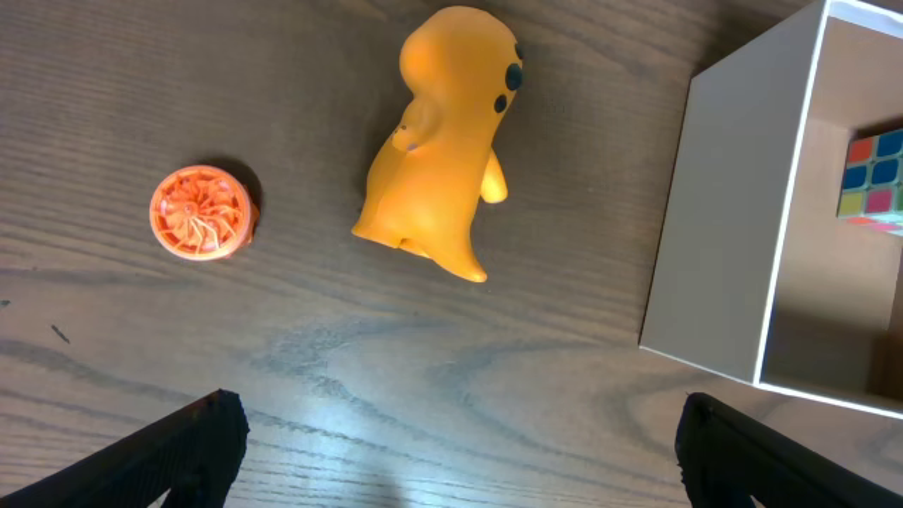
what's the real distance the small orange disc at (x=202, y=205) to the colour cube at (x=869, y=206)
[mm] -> about 411 mm
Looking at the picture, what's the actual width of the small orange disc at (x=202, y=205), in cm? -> about 5.3 cm
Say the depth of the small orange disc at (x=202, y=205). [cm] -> about 24.7 cm
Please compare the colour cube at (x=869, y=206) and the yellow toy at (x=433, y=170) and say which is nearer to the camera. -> the yellow toy
